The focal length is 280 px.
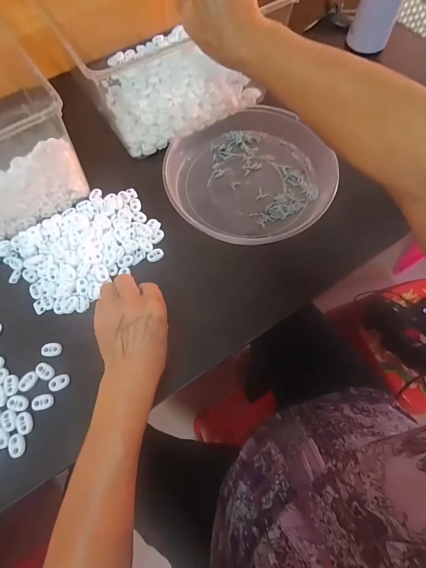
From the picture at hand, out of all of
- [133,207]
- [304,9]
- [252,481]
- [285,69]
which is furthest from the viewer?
[304,9]

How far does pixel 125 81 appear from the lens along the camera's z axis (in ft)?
1.67

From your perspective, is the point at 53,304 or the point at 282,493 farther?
the point at 53,304

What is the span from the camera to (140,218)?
0.40m

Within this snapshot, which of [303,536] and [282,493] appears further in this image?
[282,493]

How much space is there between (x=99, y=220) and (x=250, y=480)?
15.11 inches

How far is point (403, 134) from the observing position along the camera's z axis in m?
0.21

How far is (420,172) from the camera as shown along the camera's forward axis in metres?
0.21

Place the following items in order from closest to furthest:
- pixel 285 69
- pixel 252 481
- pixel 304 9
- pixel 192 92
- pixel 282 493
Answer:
pixel 285 69
pixel 282 493
pixel 252 481
pixel 192 92
pixel 304 9

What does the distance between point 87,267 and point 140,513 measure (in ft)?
1.44

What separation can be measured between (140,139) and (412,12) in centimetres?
68.6

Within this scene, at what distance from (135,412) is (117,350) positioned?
5.9 cm

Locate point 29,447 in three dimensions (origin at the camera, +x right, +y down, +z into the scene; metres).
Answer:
(-0.428, 0.381, 0.660)

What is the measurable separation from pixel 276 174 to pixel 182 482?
556 mm

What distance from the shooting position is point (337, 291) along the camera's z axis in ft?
2.82

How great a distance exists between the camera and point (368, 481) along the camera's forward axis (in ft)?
0.67

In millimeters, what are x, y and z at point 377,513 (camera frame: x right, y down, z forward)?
(115, 160, 198)

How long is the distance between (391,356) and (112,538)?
0.61 meters

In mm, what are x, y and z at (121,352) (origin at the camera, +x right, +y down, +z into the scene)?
(-87, 65, 269)

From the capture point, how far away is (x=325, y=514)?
238mm

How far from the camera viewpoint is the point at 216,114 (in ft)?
1.51

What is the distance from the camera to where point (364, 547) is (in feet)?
0.67

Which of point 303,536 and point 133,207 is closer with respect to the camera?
point 303,536
